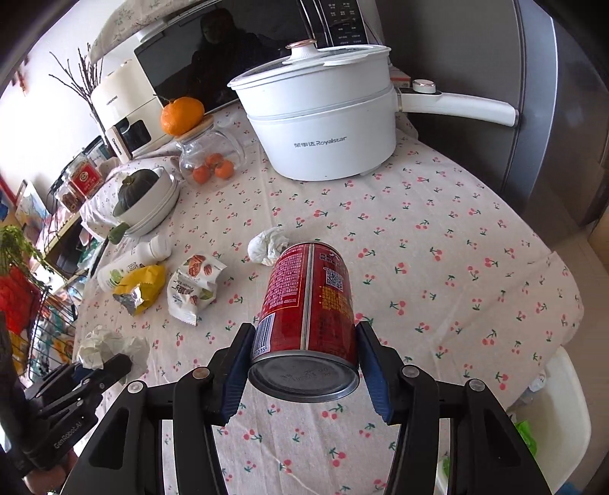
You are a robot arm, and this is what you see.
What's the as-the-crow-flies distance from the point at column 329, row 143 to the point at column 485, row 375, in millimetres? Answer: around 294 millimetres
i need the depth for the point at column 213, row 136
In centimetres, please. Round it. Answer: around 34 centimetres
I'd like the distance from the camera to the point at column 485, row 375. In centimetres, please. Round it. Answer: around 14 centimetres
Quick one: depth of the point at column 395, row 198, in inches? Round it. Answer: around 11 inches
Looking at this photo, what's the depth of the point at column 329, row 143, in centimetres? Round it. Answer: around 25 centimetres
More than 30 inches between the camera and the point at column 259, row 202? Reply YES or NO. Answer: NO
